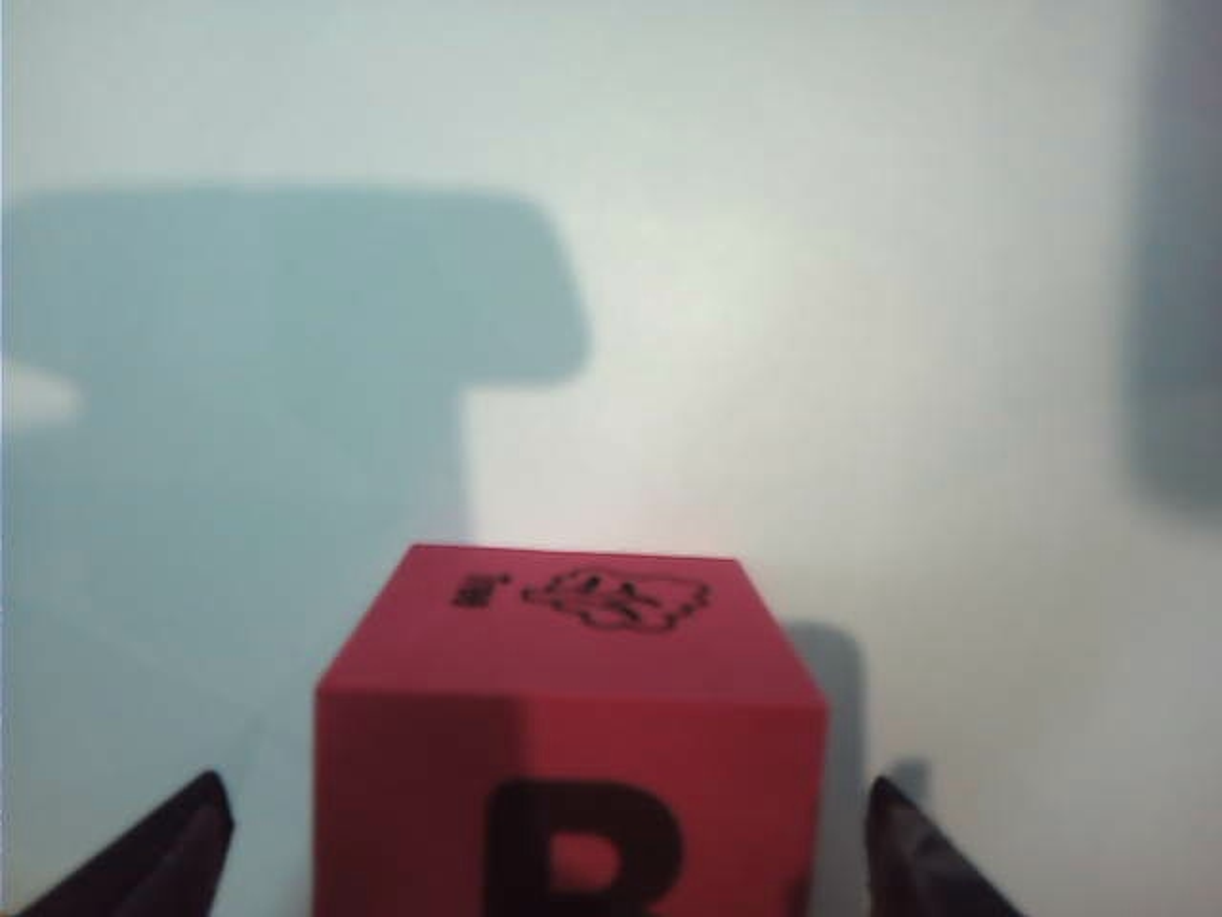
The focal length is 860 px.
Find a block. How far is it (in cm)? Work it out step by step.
Pixel: (558, 734)
Edges: (316, 731), (825, 731)
Apparent span = 825 - 316 = 509 px
Actual span ≈ 5.0 cm
Distance = focal length · actual span / apparent span = 860 · 5.0 / 509 = 8.4 cm
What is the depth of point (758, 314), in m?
0.130
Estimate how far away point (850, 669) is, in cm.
14.1
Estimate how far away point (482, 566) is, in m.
0.124
